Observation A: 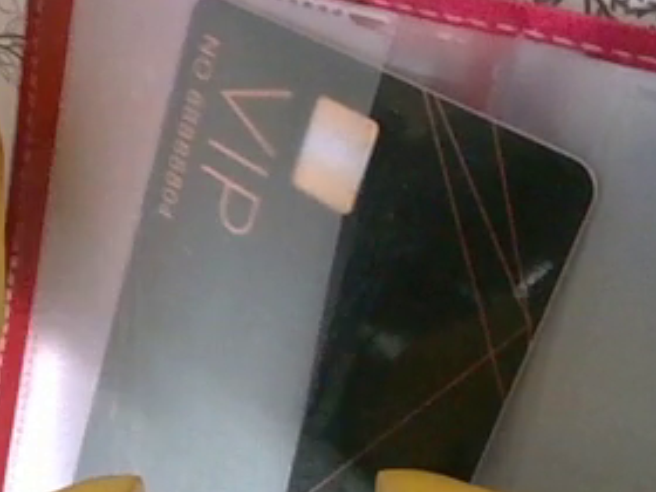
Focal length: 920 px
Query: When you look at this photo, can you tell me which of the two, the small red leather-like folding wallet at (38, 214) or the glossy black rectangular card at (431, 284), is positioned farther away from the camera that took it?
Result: The small red leather-like folding wallet
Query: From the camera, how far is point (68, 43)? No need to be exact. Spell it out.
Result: One hundred thirty-five millimetres
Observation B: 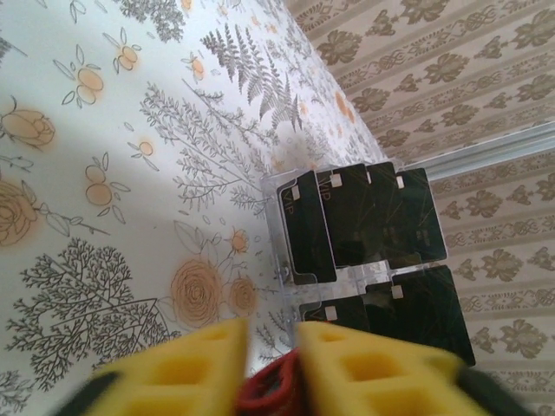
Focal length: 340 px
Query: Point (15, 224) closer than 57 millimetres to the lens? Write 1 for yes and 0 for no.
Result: 0
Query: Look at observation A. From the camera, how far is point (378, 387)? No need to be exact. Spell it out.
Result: One hundred nine millimetres
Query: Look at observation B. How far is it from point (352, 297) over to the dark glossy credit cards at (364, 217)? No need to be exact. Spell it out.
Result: Sixty-eight millimetres
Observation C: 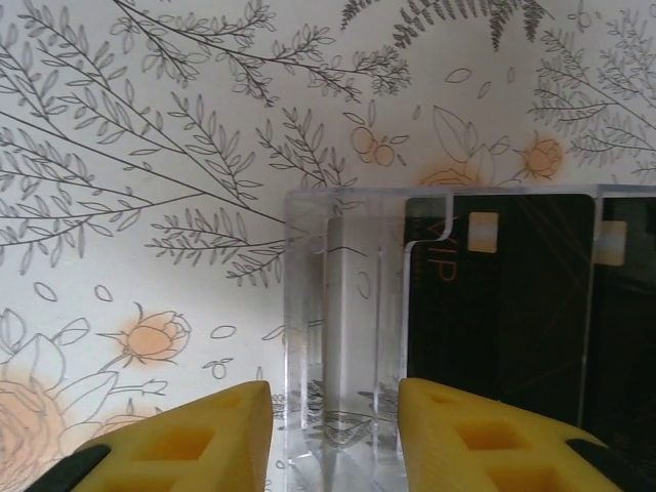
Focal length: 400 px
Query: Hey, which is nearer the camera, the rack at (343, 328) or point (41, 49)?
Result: Point (41, 49)
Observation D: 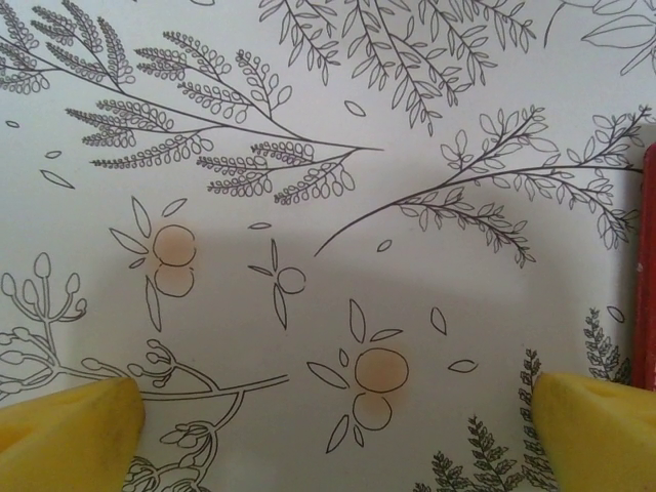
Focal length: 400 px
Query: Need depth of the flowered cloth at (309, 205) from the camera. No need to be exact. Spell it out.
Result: Ninety-six millimetres
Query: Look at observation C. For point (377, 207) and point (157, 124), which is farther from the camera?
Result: Point (377, 207)
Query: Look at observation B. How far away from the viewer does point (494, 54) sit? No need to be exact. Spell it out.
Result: Five hundred fifty-five millimetres
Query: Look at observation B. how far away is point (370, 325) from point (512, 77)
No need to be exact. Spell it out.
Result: Five hundred seventy-six millimetres
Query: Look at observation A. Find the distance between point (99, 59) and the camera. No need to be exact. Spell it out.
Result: One hundred thirty-one millimetres
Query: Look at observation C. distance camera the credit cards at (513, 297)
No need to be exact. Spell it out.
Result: One hundred three millimetres
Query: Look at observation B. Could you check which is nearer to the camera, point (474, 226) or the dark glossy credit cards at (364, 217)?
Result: The dark glossy credit cards at (364, 217)
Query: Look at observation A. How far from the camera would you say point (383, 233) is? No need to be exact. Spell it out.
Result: One hundred five millimetres
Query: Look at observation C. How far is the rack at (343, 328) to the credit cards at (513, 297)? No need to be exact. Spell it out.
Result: Sixty-seven millimetres
